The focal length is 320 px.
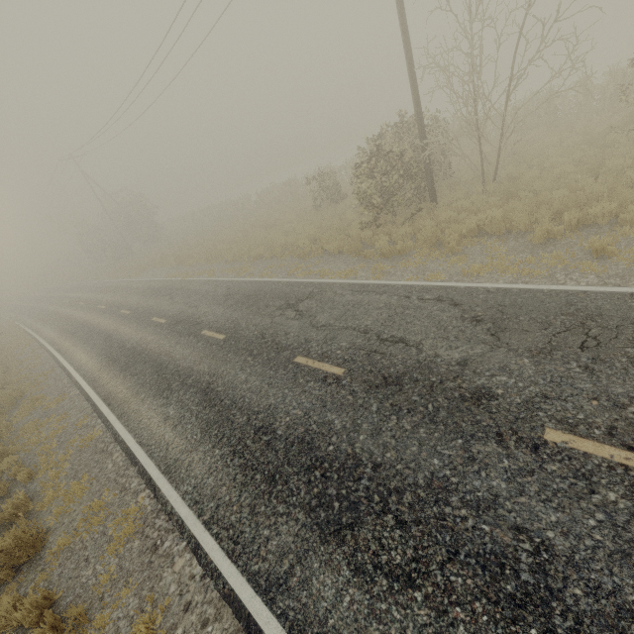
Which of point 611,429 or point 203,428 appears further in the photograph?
point 203,428

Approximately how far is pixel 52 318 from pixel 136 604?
89.2 feet

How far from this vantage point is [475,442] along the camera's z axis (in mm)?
4383

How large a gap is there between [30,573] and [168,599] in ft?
11.6

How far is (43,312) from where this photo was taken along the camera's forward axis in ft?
94.1

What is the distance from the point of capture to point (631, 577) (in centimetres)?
287

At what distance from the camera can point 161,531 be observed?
17.8 ft

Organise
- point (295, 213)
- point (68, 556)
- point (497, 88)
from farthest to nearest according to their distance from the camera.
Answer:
1. point (497, 88)
2. point (295, 213)
3. point (68, 556)

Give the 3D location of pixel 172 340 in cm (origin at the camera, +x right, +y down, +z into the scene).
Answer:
(-526, 85, 1157)

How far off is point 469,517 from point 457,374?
2.28 meters

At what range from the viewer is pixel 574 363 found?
481 cm

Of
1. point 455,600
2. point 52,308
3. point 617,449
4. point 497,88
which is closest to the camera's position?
point 455,600

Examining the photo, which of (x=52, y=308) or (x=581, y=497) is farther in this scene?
(x=52, y=308)

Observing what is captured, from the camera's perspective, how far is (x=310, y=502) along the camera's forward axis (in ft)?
15.2

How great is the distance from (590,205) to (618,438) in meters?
7.77

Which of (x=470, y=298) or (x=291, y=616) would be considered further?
(x=470, y=298)

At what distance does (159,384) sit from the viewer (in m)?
9.27

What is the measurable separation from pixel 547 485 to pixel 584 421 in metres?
1.07

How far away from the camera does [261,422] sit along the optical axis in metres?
6.35

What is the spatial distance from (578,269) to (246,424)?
782 cm

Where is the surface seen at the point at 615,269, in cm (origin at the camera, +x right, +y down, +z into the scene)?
(608, -96, 645)

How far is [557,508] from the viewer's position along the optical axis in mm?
3463

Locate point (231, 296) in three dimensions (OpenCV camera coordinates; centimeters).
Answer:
(-355, -84, 1315)
